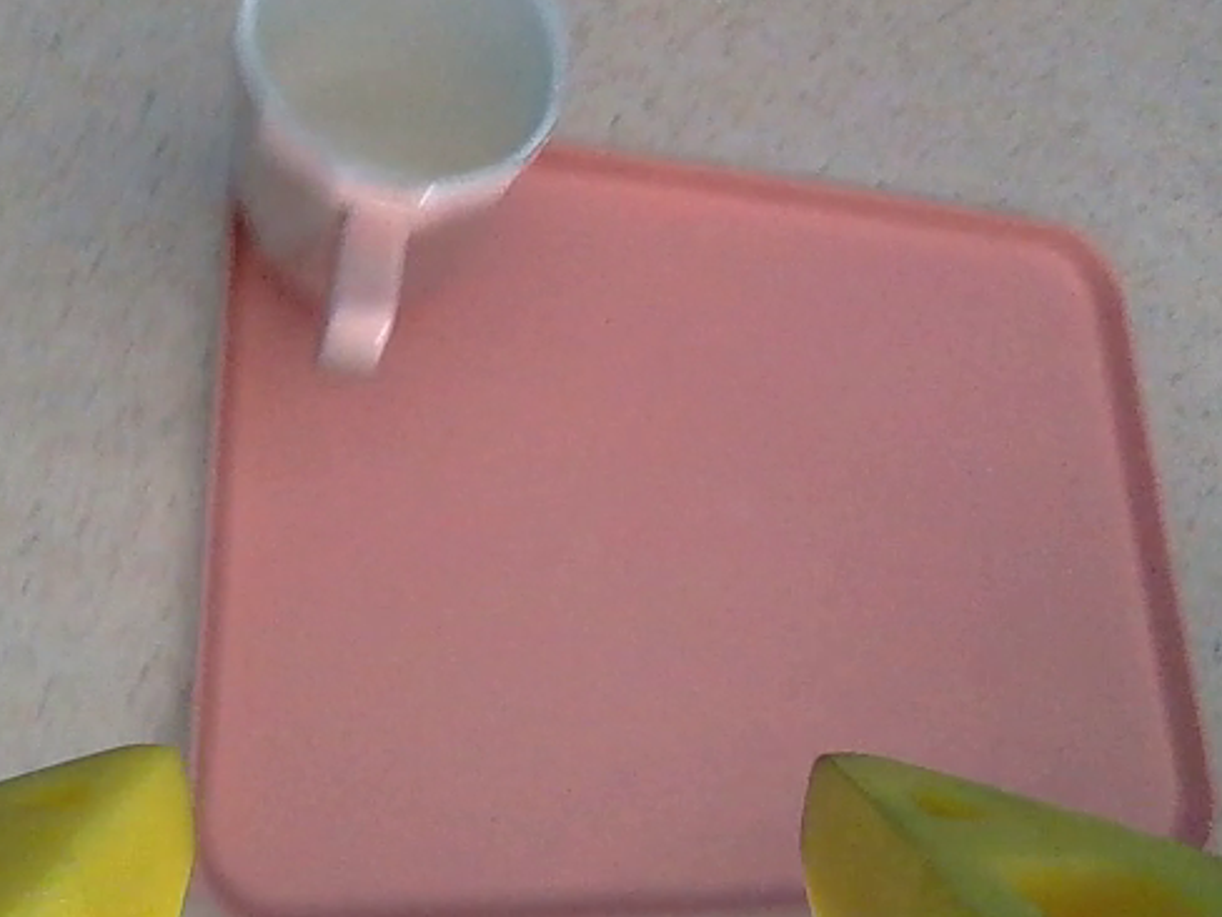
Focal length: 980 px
Would the pink tray at 682,575 turn out narrow enough for fingers spreading to 20 centimeters? Write 1 for yes and 0 for no.
0
To end up at the mug, should the pink tray at 682,575 be nudged left or right?
Left
To reach the pink tray at 682,575, which vertical direction in the picture must the mug travel?
Down
